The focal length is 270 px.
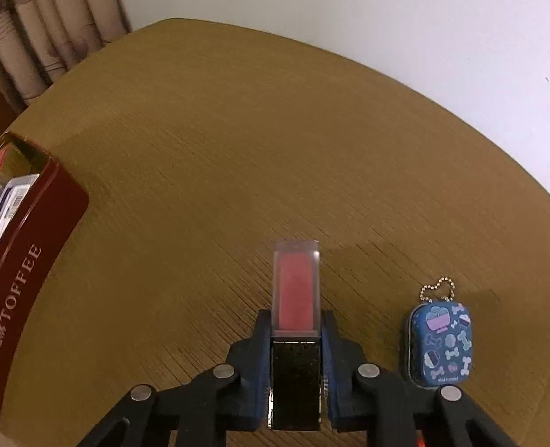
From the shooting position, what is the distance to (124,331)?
141 mm

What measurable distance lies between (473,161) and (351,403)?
0.733 ft

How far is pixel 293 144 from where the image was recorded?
20.2 centimetres

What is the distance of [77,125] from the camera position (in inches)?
10.18

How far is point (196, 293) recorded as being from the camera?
15.0 centimetres

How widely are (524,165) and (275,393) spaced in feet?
0.963

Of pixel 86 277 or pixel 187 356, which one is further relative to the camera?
pixel 86 277

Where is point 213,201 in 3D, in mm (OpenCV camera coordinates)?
(-41, -15, 181)

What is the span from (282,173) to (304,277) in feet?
0.307

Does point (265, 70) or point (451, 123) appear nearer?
point (451, 123)

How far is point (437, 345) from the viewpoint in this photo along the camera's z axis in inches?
4.24

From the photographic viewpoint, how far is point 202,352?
133mm

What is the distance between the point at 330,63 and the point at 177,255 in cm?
25.2

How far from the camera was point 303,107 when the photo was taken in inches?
8.87

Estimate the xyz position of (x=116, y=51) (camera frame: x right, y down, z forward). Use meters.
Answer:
(-0.296, -0.323, 0.372)

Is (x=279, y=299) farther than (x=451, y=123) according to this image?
No

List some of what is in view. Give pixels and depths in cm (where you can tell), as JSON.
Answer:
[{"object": "tin", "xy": [22, 285]}, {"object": "lipstick", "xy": [296, 299], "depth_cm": 11.0}]

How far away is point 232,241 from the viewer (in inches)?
6.50
